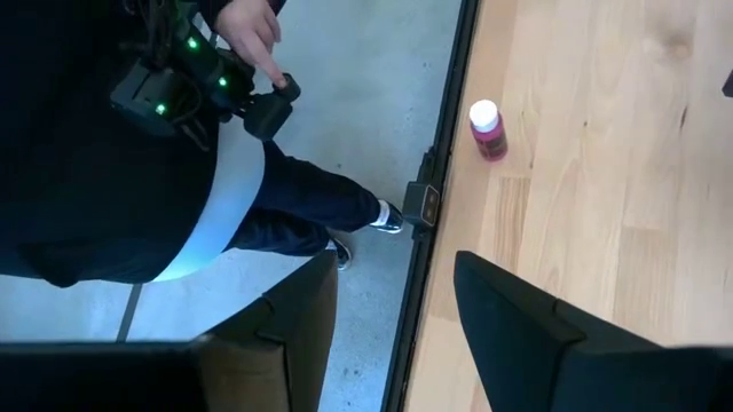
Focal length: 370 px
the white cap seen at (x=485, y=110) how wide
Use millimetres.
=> 28mm.
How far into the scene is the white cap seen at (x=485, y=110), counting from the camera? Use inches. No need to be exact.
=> 15in.
